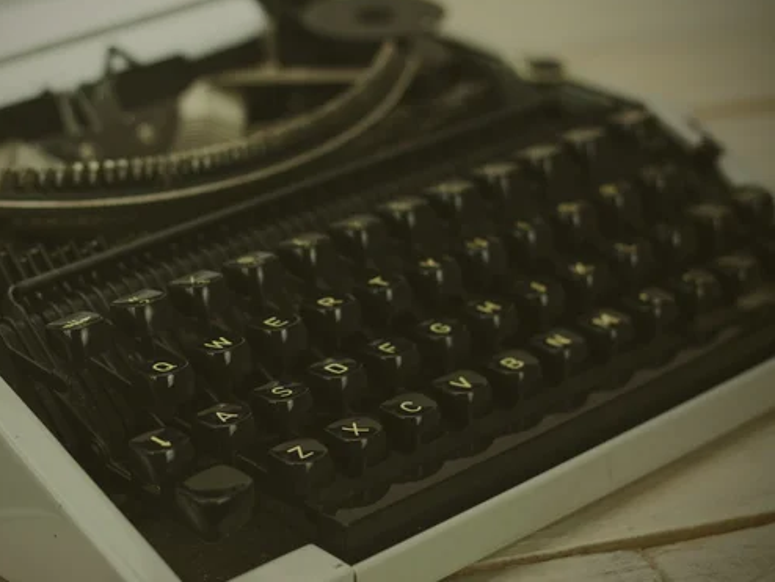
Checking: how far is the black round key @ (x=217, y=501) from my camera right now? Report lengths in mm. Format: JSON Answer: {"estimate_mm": 408}
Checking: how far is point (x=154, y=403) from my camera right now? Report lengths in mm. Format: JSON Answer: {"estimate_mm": 430}
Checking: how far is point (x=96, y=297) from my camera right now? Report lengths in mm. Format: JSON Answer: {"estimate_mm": 459}
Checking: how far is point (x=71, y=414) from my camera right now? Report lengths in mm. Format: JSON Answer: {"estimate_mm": 439}
